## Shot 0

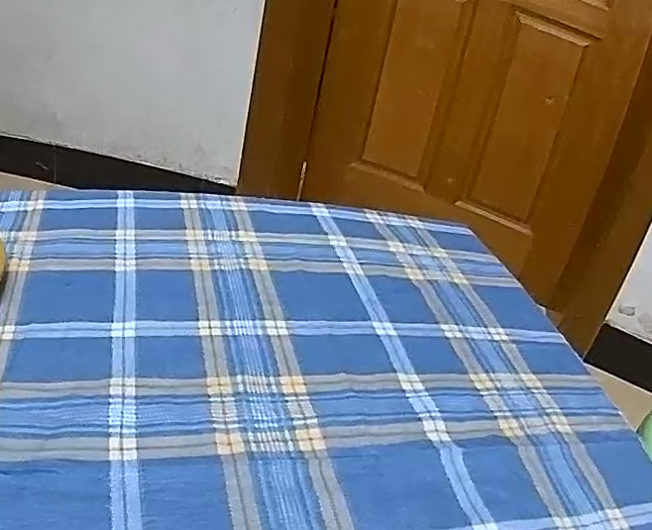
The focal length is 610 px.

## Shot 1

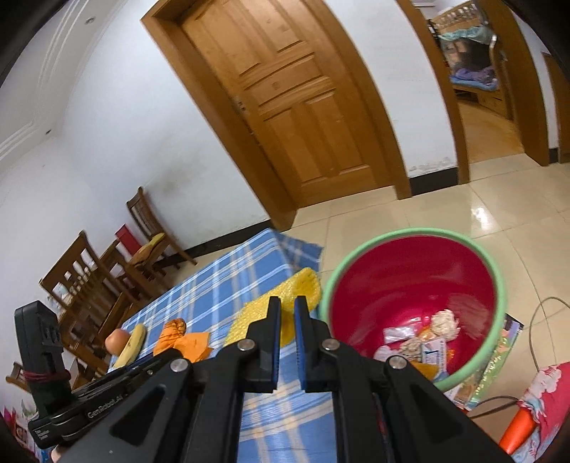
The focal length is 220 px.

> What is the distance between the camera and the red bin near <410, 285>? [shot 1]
Along the camera's viewing axis, the red bin near <410, 285> is 356 millimetres out.
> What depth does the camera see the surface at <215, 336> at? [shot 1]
The camera depth at the surface at <215, 336> is 308 millimetres.
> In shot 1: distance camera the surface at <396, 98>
The camera depth at the surface at <396, 98> is 825 millimetres.
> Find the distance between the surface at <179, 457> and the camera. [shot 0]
The surface at <179, 457> lies at roughly 239 millimetres from the camera.
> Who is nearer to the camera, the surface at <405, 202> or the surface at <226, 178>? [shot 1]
In the comparison between the surface at <405, 202> and the surface at <226, 178>, the closer to the camera is the surface at <405, 202>.
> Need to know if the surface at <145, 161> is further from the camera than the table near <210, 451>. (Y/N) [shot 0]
Y
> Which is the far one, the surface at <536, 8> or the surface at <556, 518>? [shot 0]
From the camera's viewpoint, the farther of the surface at <536, 8> and the surface at <556, 518> is the surface at <536, 8>.
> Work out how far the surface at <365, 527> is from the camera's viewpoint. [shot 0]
Relative to the camera, the surface at <365, 527> sits at a depth of 229 millimetres.
